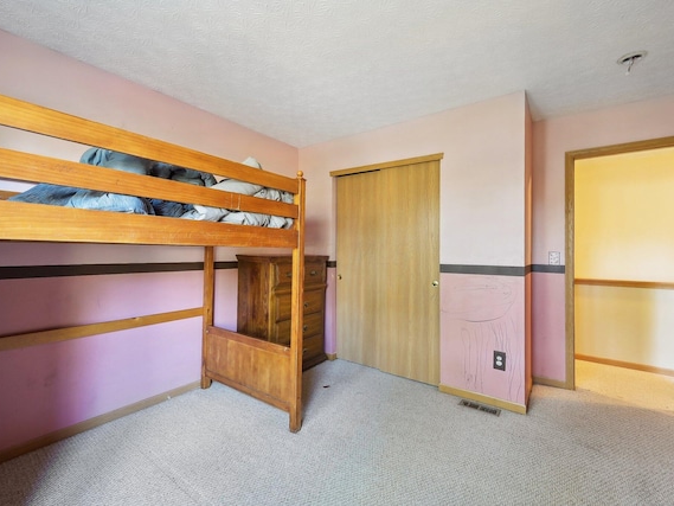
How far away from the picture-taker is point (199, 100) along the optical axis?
223 centimetres

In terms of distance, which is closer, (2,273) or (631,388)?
(2,273)

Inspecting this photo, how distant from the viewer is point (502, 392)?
6.95 ft

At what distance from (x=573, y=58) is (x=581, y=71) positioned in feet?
0.61

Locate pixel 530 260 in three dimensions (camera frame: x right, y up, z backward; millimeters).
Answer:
(1550, -57, -2416)

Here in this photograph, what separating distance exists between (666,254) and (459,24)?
3041 mm

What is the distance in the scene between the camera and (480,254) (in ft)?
7.31

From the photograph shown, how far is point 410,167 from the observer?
8.52 ft

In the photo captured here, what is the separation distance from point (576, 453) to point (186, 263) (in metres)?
2.73

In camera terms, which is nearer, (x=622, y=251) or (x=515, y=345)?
(x=515, y=345)

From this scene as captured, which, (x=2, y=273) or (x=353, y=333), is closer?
(x=2, y=273)

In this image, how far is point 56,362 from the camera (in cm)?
168

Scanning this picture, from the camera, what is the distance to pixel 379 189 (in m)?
2.78

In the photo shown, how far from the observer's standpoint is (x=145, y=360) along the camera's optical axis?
2.06m

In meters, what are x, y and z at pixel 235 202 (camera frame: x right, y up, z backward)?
(-0.49, 0.25, -1.43)

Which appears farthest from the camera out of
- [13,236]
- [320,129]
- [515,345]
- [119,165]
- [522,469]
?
[320,129]

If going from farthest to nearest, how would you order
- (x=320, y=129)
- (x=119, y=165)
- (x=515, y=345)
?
(x=320, y=129) → (x=515, y=345) → (x=119, y=165)

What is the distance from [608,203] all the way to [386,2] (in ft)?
10.3

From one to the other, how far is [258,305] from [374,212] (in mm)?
1340

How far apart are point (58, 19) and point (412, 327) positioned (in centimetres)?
294

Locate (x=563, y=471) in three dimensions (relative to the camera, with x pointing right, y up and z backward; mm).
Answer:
(1123, -1083, -1497)

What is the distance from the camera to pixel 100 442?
1.66m

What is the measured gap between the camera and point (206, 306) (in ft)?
7.79
